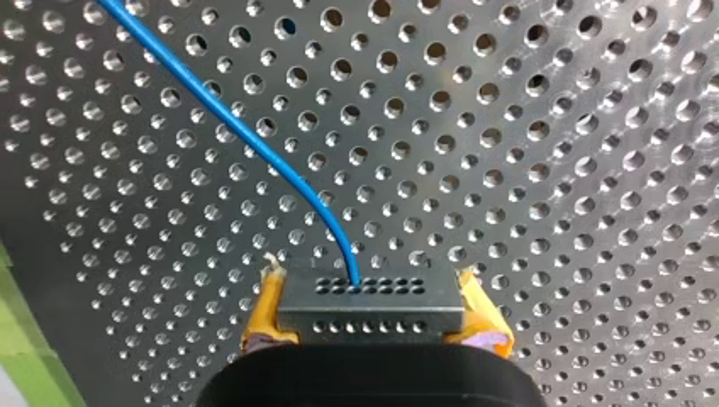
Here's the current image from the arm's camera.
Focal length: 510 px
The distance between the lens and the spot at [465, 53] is 21.2cm.
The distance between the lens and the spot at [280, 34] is 21.7cm.
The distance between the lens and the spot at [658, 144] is 22.3cm.
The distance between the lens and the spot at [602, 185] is 23.7cm.
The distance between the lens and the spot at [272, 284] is 13.6cm.
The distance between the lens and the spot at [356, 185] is 24.7cm.
